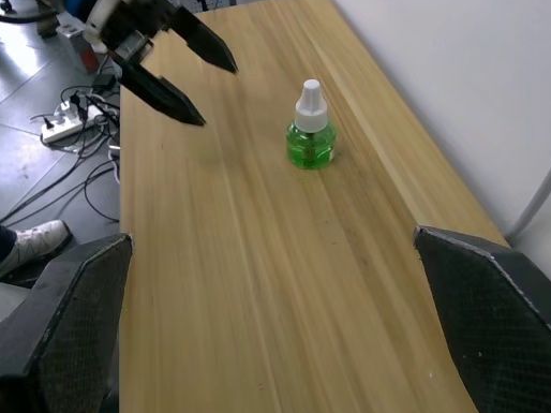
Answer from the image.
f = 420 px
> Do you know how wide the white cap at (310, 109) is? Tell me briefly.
For the white cap at (310, 109), the width is 1.0 inches.
